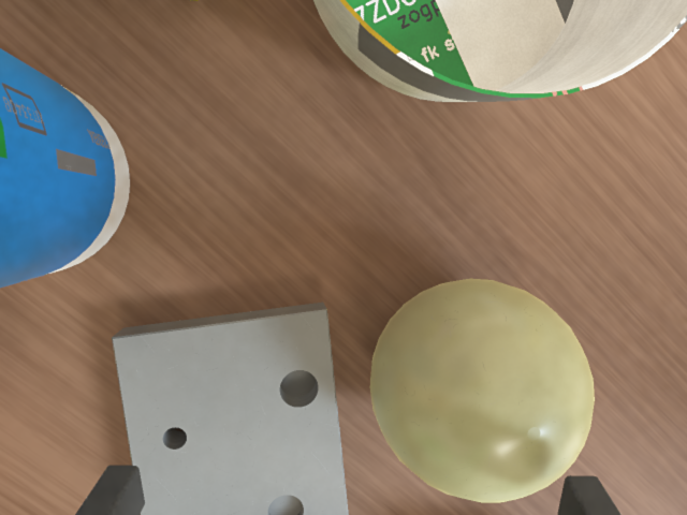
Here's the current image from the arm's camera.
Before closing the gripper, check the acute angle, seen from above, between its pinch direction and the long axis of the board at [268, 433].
84 deg
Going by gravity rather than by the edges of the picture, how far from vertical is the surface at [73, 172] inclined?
0 deg
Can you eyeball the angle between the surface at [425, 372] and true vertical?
40 deg
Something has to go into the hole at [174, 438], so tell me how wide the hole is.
0.8 centimeters
